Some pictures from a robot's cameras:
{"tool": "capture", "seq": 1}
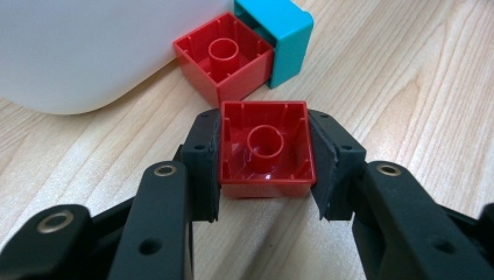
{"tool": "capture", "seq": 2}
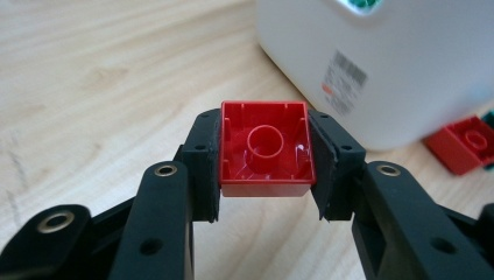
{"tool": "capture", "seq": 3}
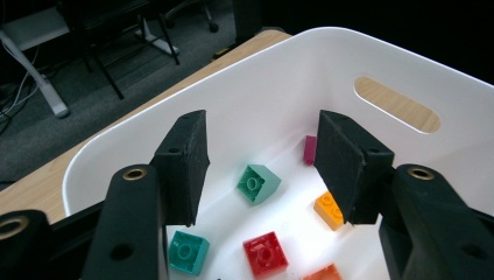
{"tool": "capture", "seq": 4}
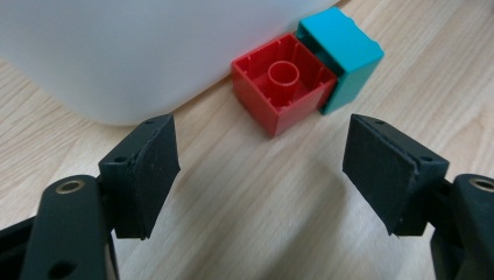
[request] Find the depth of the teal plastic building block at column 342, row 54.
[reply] From the look of it, the teal plastic building block at column 342, row 54 is 9.8 cm from the camera.
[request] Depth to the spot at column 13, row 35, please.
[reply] From the look of it, the spot at column 13, row 35 is 6.6 cm from the camera.
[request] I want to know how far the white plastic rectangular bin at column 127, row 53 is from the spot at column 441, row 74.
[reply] The straight-line distance between the white plastic rectangular bin at column 127, row 53 and the spot at column 441, row 74 is 14.9 cm.
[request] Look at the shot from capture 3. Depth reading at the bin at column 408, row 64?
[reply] The estimated depth of the bin at column 408, row 64 from the camera is 20.3 cm.
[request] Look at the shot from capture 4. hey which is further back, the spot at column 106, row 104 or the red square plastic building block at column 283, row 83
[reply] Between the spot at column 106, row 104 and the red square plastic building block at column 283, row 83, the object deeper in the scene is the red square plastic building block at column 283, row 83.
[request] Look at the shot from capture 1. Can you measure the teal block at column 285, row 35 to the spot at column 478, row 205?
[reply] The teal block at column 285, row 35 and the spot at column 478, row 205 are 10.3 cm apart.
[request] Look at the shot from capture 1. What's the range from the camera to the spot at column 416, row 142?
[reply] The camera is separated from the spot at column 416, row 142 by 11.3 cm.
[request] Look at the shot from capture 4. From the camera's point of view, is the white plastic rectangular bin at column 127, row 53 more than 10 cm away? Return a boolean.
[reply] false
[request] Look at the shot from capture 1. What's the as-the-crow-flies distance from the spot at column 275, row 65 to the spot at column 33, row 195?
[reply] Going straight from the spot at column 275, row 65 to the spot at column 33, row 195 covers 11.5 cm.
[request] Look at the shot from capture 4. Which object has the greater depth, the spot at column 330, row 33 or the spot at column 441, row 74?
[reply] Between the spot at column 330, row 33 and the spot at column 441, row 74, the object deeper in the scene is the spot at column 441, row 74.
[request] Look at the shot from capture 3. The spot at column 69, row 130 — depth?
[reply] Relative to the camera, the spot at column 69, row 130 sits at a depth of 140.9 cm.
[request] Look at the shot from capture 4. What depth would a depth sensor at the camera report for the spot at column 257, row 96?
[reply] The spot at column 257, row 96 appears at a camera distance of 10.2 cm.
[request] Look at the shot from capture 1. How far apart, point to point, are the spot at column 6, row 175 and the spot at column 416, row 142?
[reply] A straight line from the spot at column 6, row 175 to the spot at column 416, row 142 would be 17.9 cm long.
